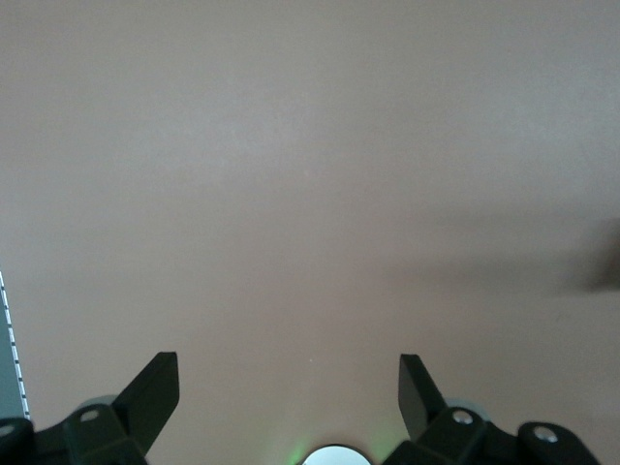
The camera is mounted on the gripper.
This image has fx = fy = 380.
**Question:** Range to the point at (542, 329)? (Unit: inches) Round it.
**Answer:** 24

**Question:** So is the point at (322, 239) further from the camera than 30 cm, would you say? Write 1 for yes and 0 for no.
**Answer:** 1

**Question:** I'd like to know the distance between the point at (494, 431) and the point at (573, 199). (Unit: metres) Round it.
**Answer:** 0.59

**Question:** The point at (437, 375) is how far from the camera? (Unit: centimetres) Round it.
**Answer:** 65

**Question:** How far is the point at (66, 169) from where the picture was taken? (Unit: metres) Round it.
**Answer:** 0.66

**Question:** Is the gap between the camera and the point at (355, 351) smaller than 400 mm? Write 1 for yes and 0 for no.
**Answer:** 0

